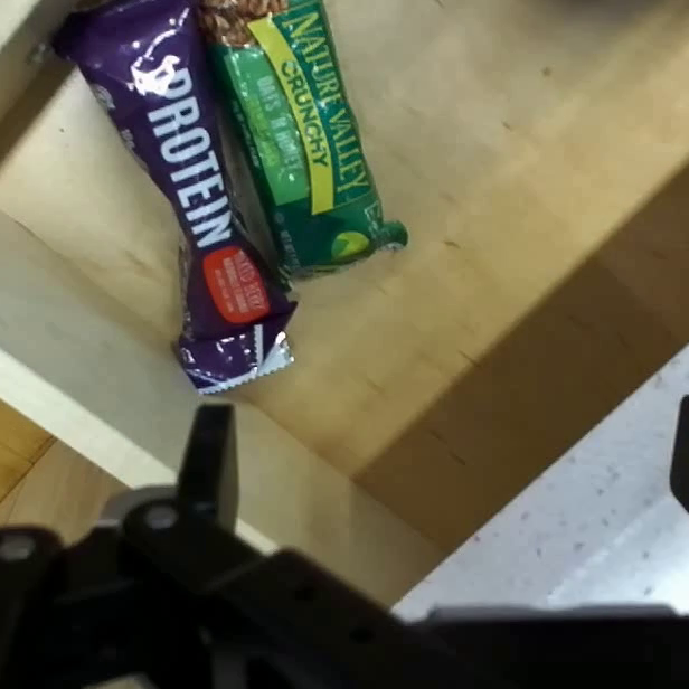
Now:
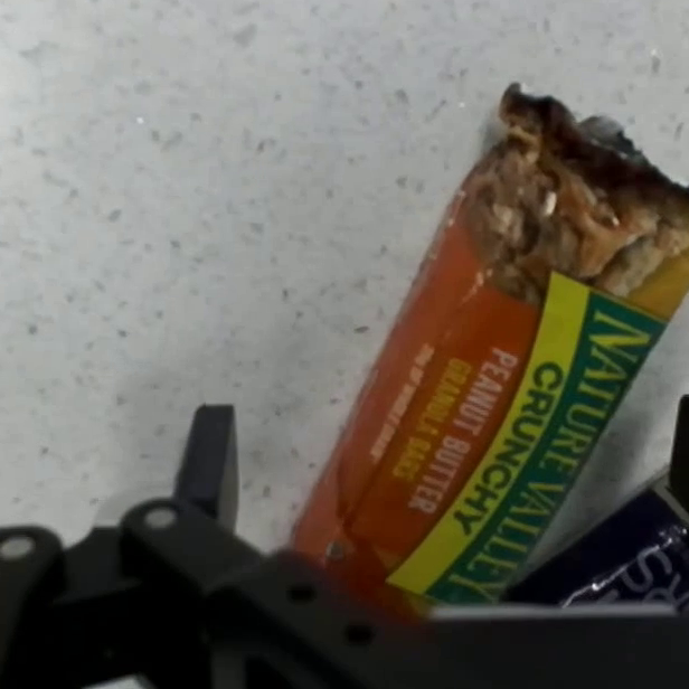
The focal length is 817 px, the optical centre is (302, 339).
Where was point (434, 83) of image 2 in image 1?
out of view
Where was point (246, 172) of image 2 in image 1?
out of view
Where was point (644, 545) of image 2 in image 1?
out of view
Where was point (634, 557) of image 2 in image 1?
out of view
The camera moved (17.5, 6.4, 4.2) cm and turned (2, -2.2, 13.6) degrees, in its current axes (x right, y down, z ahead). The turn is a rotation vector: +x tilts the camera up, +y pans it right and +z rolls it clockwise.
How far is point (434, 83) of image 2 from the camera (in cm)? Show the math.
In image 1: out of view, so can't triangulate
Depth ~ 15.2 cm
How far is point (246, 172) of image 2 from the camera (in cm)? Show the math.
In image 1: out of view, so can't triangulate
Depth ~ 15.3 cm
